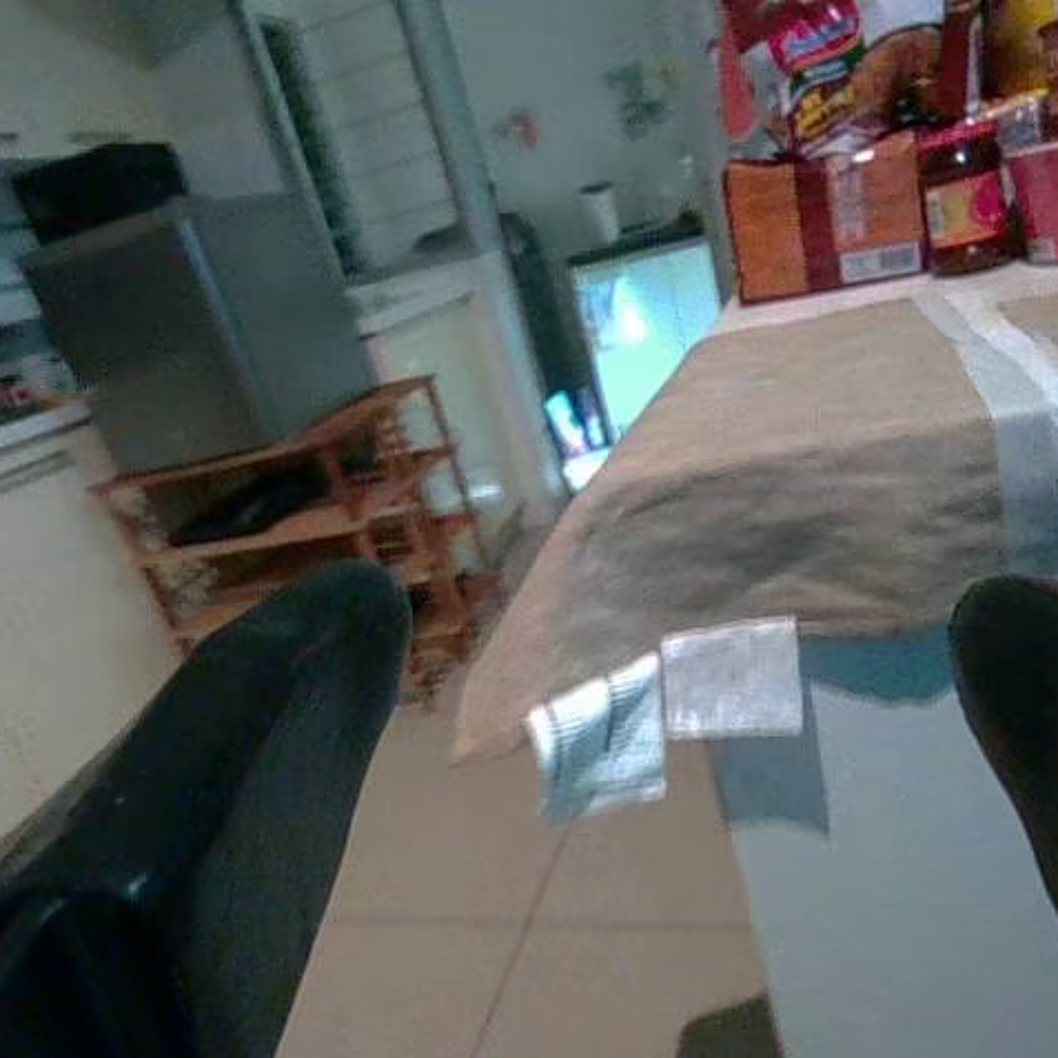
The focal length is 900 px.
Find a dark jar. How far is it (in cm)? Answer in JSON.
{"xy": [959, 156], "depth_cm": 66.3}
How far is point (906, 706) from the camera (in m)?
0.437
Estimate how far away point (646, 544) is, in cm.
39.7
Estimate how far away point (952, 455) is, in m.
0.364
